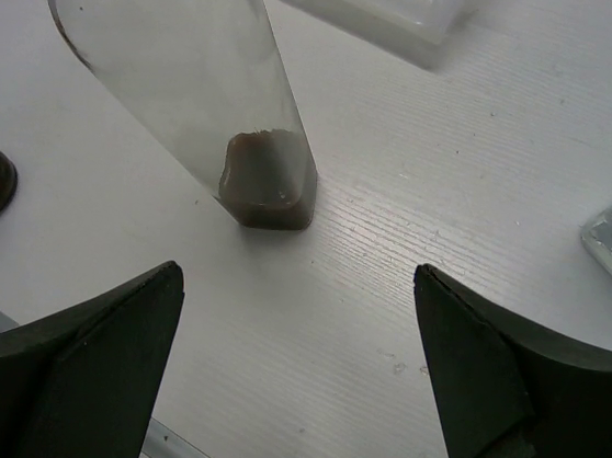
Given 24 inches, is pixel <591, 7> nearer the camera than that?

yes

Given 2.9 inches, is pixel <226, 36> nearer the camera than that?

no

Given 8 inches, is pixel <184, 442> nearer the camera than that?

no

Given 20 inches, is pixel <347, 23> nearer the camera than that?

yes

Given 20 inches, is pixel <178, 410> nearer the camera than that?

yes

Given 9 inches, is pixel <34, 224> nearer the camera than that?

no

